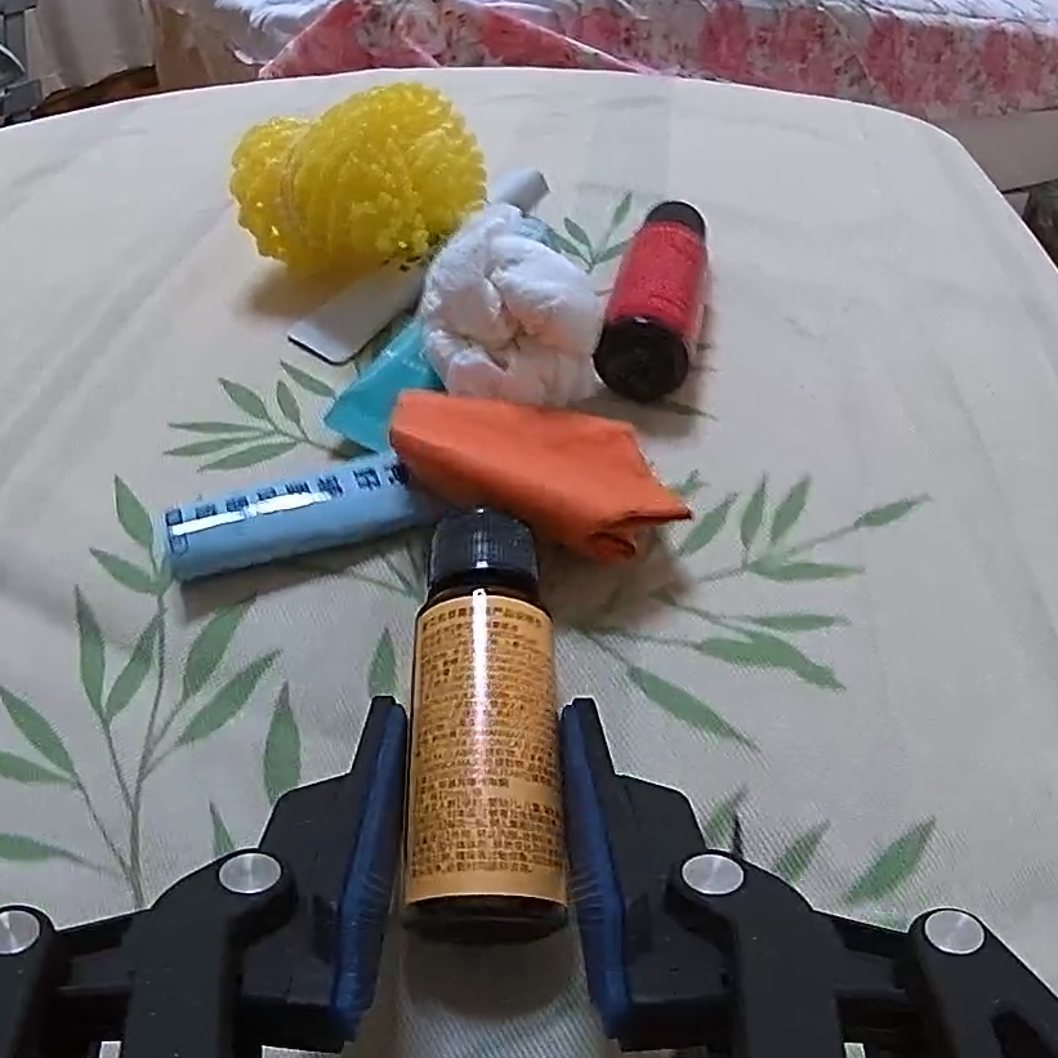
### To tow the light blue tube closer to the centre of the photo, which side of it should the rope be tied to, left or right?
Right

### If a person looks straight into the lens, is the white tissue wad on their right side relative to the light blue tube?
No

